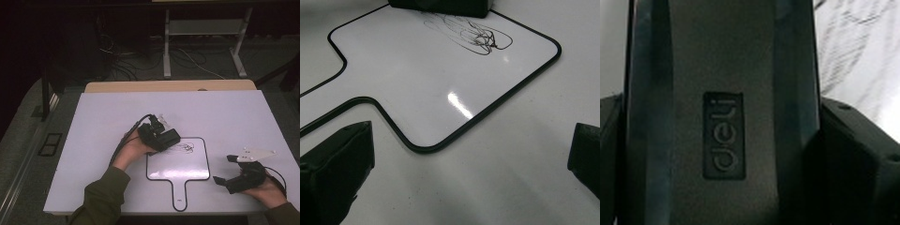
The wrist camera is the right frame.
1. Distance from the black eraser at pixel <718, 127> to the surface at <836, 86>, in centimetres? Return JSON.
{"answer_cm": 7}
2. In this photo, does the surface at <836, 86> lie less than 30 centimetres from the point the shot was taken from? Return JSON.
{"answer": true}
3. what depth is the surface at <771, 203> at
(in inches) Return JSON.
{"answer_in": 3}
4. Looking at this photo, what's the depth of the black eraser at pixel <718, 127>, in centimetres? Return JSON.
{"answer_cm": 8}
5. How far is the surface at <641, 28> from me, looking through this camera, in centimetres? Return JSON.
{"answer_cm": 8}
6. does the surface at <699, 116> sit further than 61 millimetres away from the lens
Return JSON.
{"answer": true}
